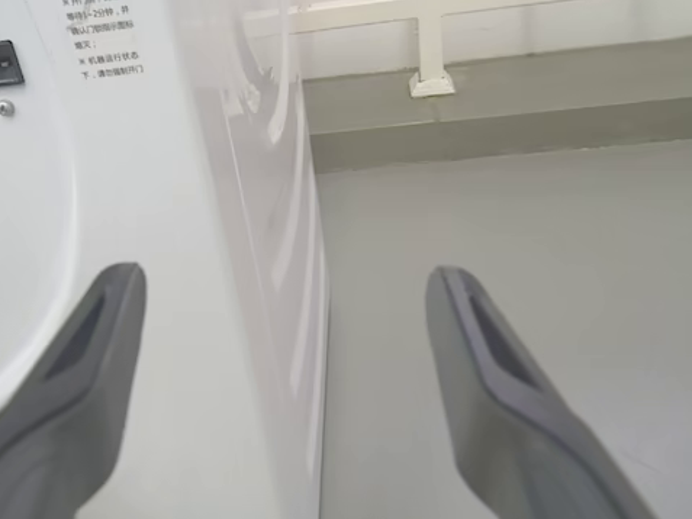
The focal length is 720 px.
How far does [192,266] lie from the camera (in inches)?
14.48

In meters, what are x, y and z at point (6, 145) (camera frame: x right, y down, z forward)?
(-0.177, -0.059, 0.350)

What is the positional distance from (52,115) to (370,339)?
56.6 centimetres

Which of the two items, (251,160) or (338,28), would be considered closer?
(251,160)

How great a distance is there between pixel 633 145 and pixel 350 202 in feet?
1.506

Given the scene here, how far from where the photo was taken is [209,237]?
358mm

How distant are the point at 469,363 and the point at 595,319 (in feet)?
2.632

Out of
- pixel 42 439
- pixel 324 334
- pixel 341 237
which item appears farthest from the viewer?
pixel 341 237

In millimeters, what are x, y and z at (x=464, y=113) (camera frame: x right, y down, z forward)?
(187, -239, 1182)

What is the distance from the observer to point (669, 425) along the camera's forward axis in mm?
714

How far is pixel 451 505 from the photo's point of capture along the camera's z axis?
0.656 metres

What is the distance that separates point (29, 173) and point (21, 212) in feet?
0.088

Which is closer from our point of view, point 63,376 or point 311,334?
point 63,376

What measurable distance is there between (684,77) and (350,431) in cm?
84.8

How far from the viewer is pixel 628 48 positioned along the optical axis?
4.375 feet

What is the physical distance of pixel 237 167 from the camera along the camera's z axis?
1.275ft

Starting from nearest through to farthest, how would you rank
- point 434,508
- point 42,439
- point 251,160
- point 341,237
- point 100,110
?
point 42,439 → point 100,110 → point 251,160 → point 434,508 → point 341,237

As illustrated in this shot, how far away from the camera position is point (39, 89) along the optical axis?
0.331 m

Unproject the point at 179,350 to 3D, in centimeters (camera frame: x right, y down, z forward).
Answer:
(-9.7, 5.2, 39.9)

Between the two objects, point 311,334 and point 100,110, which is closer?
point 100,110

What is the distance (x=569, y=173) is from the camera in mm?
1129

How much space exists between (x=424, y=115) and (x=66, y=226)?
2.957 feet

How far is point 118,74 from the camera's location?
309 millimetres
